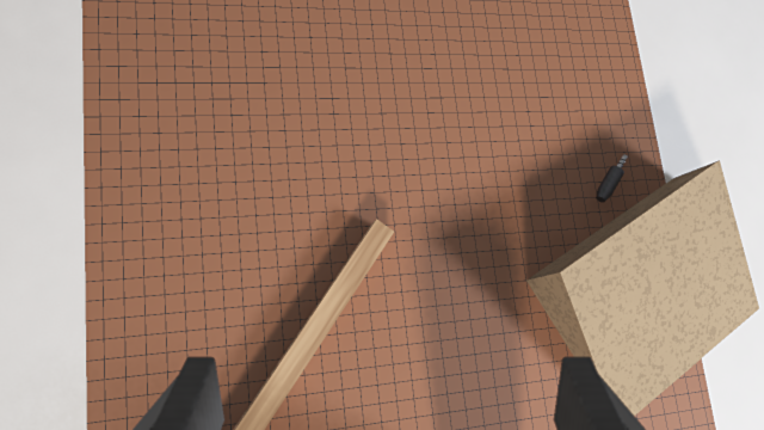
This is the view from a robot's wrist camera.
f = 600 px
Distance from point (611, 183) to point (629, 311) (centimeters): 9.0
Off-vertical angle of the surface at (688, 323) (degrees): 69
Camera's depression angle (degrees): 71
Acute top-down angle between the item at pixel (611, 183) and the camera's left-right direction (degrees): 55
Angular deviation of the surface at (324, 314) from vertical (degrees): 89
